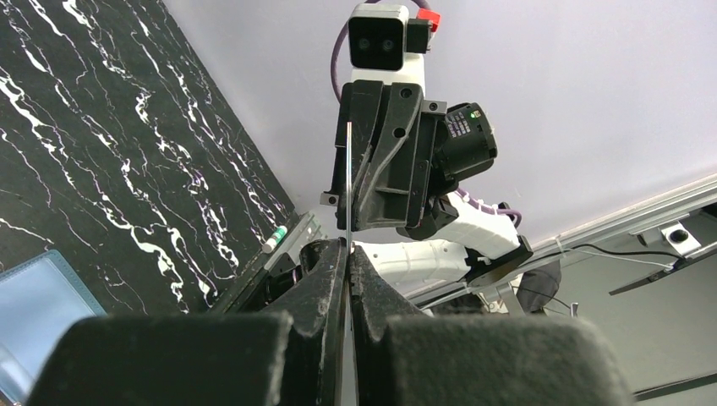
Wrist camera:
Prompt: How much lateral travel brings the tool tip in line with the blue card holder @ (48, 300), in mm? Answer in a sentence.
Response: The side offset from the fingertips to the blue card holder @ (48, 300) works out to 232 mm to the left.

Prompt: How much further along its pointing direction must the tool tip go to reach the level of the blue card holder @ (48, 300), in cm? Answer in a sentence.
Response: Only counting the approach direction, the blue card holder @ (48, 300) is forward of the fingertip plane by 4.0 cm.

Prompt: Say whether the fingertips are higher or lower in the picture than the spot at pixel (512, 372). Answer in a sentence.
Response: In the picture, the fingertips appear higher than the spot at pixel (512, 372).

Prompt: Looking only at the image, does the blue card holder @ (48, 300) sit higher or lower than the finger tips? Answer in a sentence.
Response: The blue card holder @ (48, 300) is lower in the image.

